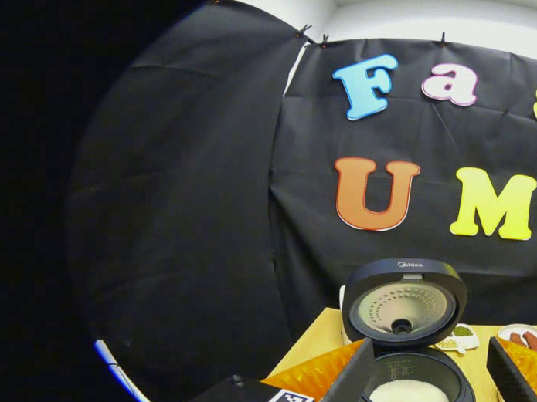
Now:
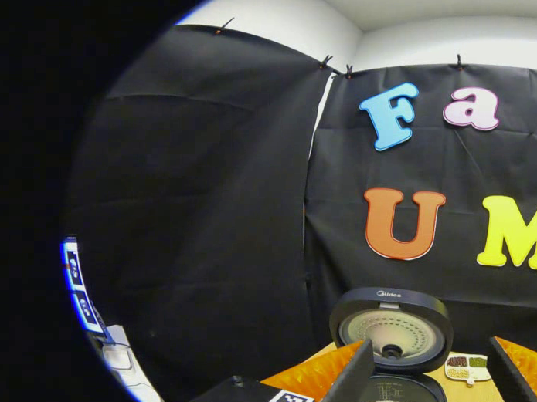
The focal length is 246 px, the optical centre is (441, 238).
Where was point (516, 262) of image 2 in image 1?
[487, 232]
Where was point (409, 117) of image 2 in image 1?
[386, 88]
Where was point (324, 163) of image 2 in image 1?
[291, 133]
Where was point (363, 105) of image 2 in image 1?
[337, 74]
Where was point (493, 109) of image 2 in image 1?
[472, 87]
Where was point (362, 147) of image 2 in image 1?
[333, 116]
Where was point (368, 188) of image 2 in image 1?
[339, 158]
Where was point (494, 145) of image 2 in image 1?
[469, 120]
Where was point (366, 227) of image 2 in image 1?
[337, 198]
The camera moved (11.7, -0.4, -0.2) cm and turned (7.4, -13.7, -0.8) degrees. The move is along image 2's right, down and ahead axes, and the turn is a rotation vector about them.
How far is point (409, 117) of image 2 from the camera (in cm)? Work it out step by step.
In image 1: (386, 88)
Lens distortion: too large to triangulate
Depth by eye: about 86.9 cm
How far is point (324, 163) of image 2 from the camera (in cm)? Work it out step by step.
In image 1: (291, 133)
Lens distortion: too large to triangulate
Depth by eye: about 90.9 cm
